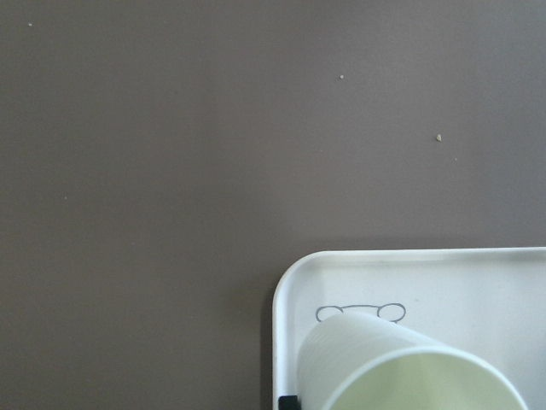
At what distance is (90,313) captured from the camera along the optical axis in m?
0.242

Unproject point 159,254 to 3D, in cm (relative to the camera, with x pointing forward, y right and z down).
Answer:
(24.9, -7.2, 2.9)

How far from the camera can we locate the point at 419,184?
272 mm

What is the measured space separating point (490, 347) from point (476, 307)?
0.028 metres

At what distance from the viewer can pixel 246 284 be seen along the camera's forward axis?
0.832 feet

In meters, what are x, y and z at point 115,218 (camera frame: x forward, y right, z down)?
(0.248, -0.098, 0.007)

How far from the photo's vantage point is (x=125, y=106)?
0.254 meters

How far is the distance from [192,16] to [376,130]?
5.71 inches

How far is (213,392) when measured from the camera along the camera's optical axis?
246 millimetres

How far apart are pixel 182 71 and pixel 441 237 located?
0.676ft

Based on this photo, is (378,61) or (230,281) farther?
(378,61)

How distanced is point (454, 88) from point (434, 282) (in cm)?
13.7

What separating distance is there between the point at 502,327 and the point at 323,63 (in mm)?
217

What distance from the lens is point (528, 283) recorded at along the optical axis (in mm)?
273

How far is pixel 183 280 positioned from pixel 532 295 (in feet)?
0.777

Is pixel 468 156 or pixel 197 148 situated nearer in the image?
pixel 197 148

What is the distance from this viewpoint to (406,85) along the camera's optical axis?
277 mm

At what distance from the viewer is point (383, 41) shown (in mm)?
278

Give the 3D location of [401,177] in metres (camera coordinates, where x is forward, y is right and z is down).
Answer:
(0.271, 0.087, -0.021)

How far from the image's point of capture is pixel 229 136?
10.23 inches

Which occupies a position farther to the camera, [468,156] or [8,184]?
[468,156]
